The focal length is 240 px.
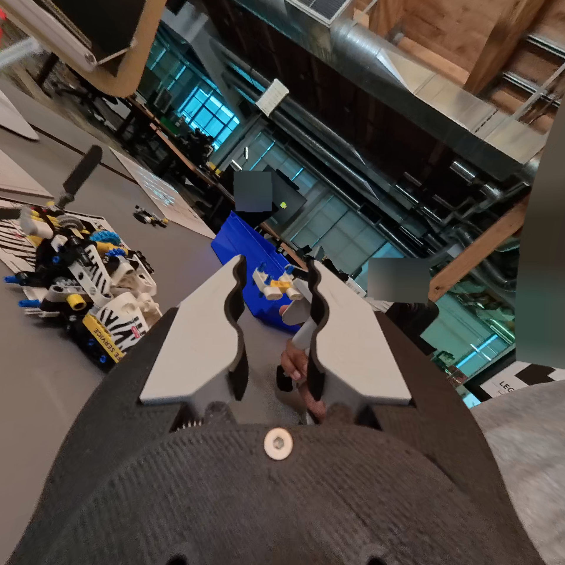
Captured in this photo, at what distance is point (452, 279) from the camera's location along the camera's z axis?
251.7cm

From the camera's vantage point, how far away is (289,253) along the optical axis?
178.5 centimetres

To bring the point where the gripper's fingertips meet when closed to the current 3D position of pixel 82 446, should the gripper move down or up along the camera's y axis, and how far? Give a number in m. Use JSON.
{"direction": "down", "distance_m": 0.051}

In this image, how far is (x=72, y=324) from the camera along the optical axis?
0.159m

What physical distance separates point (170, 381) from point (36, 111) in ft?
2.106

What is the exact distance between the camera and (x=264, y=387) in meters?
0.306

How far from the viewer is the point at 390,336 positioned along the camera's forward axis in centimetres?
8.2

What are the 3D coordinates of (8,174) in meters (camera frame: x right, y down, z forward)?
(-0.282, -0.111, 0.244)

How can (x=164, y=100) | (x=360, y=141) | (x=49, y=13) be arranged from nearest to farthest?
(x=49, y=13), (x=164, y=100), (x=360, y=141)

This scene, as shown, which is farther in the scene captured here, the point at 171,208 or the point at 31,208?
the point at 171,208

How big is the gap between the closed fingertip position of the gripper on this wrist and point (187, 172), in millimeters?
2581

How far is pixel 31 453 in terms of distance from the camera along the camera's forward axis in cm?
11.4

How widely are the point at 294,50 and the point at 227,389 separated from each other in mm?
5529

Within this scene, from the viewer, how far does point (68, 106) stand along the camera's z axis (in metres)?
3.203

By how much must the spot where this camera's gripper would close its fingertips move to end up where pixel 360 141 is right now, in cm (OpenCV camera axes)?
(151.6, -272.9, 444.6)

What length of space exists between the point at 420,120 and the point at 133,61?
115.75 inches

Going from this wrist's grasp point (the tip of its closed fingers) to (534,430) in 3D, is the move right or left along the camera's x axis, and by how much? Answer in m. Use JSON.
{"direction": "right", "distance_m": 0.233}

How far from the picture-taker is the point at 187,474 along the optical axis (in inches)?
1.80

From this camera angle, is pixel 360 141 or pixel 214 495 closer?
pixel 214 495

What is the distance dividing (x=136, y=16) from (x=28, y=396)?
48.5cm

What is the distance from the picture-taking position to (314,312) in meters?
0.107

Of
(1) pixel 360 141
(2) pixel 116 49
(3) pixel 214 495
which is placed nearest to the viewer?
(3) pixel 214 495

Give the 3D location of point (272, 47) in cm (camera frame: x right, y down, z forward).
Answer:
(-17.6, -431.7, 435.5)

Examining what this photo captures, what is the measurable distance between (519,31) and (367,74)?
1.174m

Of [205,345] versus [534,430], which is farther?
[534,430]

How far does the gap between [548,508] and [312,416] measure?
0.198 meters

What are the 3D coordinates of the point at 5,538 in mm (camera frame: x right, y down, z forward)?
(-108, 100, 92)
